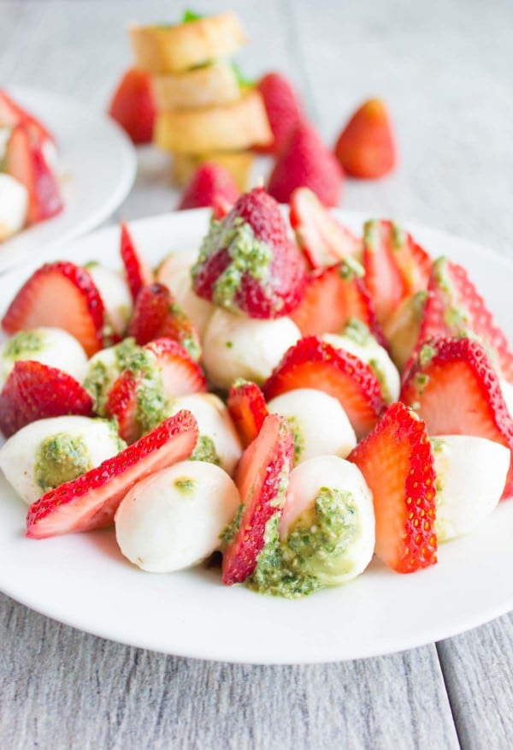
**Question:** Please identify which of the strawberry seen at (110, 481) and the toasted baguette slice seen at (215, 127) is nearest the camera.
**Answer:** the strawberry

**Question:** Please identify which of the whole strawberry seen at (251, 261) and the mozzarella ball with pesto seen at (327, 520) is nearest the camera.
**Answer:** the mozzarella ball with pesto

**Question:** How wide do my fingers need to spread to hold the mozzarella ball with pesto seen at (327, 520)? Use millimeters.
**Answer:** 25 millimeters

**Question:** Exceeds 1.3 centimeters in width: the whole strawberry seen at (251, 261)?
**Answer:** yes

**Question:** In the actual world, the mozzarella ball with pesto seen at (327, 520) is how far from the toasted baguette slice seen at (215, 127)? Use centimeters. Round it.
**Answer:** 24 centimeters

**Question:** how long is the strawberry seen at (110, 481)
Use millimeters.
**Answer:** 40 millimeters

